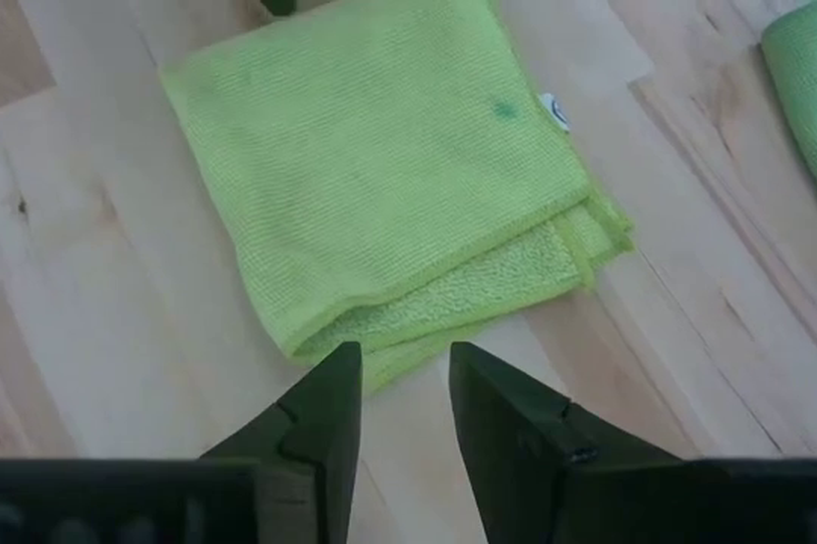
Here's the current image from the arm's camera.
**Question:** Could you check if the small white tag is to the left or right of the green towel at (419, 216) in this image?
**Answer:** right

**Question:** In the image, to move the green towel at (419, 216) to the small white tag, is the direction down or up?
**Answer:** up

